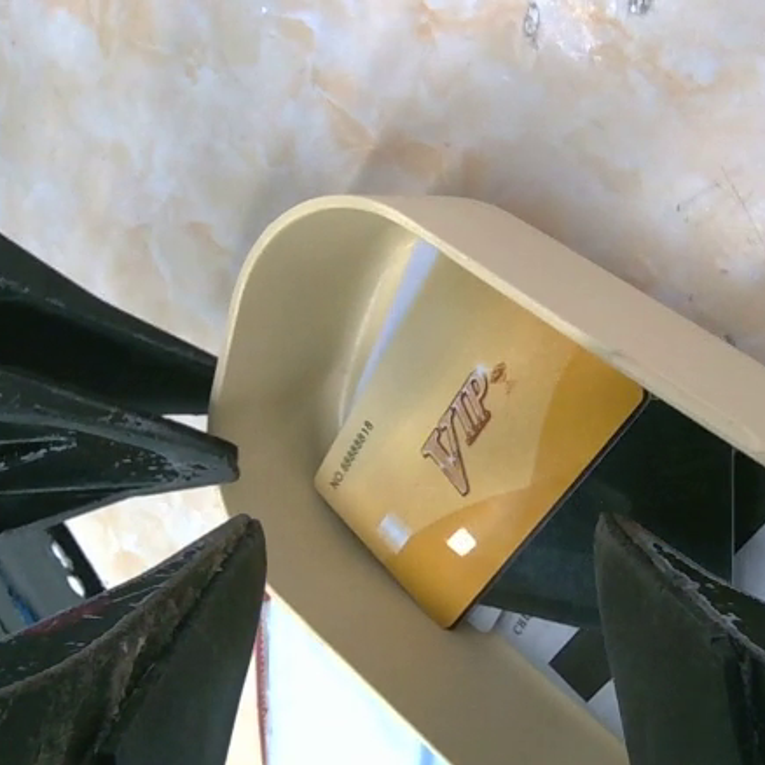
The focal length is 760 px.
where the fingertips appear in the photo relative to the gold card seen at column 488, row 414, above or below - below
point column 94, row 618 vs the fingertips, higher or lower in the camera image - lower
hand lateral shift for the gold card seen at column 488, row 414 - 0.5in right
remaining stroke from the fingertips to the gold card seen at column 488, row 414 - 1.1in
